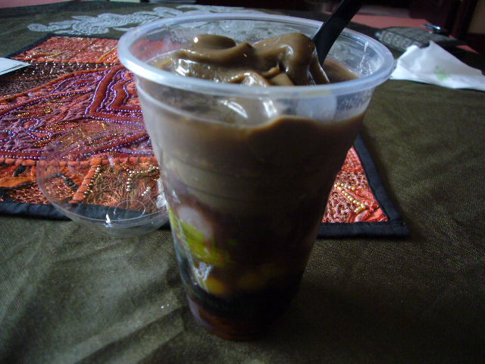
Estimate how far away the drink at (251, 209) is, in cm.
18.0
